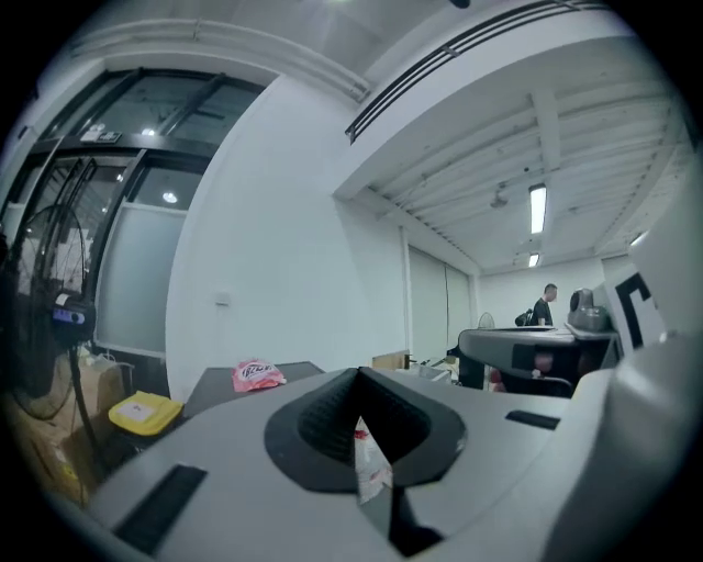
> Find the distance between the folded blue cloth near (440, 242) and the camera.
No folded blue cloth in this image
> How far is pixel (232, 385) from where the picture was taken?
1.7 ft
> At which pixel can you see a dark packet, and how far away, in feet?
Not visible
> Locate a pink packet and estimate the distance from the camera (feet).
(255, 374), 1.9 ft
